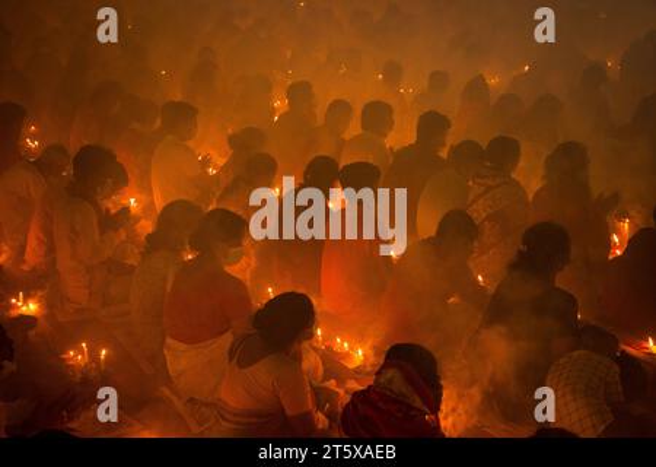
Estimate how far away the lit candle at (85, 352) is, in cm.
471.9
